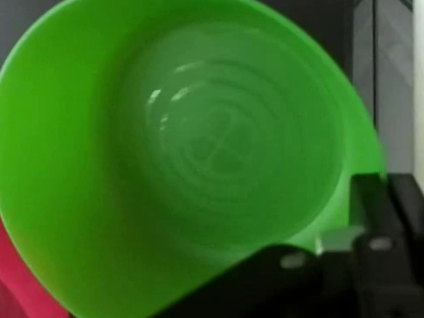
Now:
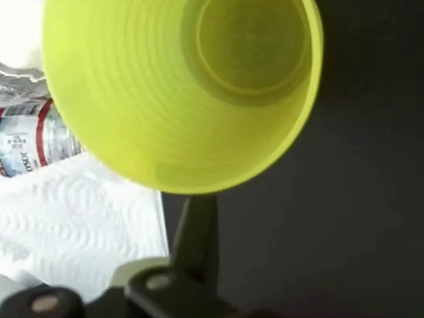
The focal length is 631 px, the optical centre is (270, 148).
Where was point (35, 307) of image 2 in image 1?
on the gripper
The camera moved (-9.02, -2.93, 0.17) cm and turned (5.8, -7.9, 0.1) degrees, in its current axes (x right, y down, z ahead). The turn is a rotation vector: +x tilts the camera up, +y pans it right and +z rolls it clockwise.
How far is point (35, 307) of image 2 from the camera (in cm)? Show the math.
Match in image 1: it moves with the camera, so can't triangulate
Depth by eye ≈ 10.5 cm
